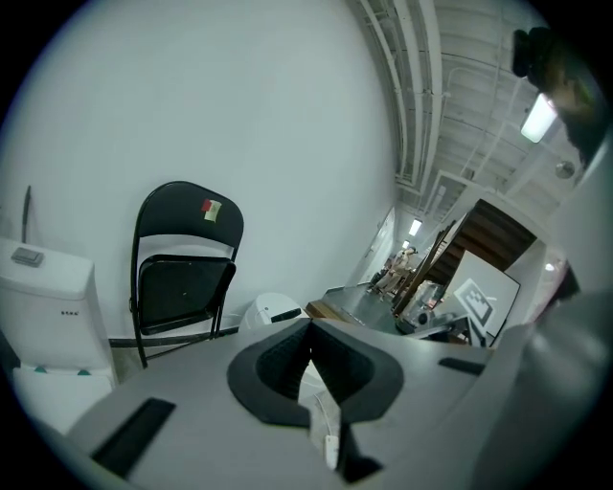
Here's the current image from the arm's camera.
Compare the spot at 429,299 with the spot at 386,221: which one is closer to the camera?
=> the spot at 429,299
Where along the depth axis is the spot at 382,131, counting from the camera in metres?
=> 1.23 meters
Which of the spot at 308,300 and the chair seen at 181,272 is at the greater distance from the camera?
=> the spot at 308,300
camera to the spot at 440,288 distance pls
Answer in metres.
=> 2.05 meters
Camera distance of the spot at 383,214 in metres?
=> 2.62 meters
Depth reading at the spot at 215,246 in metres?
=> 0.64 meters
